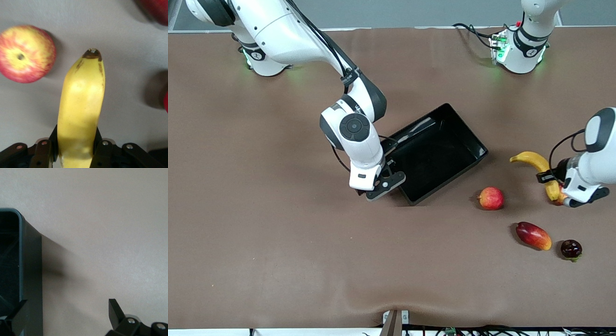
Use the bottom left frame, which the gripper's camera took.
Prompt: Point [163, 223] to the box wall located at [32, 272], how far?
Response: 234 mm

Prompt: Give the range difference of point [160, 304] relative to point [34, 231].
Response: 50 mm

Prompt: Tell me how far into the scene the box wall located at [32, 272] sits, measured from the camera.
Response: 174 mm

Prompt: In this picture, how far from the camera is point [43, 292]?
Response: 240 mm

Prompt: For this image, determine the depth of point [163, 223].
Response: 245 mm

Prompt: closest to cam between point [153, 214] and point [110, 301]?
Response: point [110, 301]

Prompt: Would point [110, 266] be more than 500 mm from the camera in this shot?
Response: no

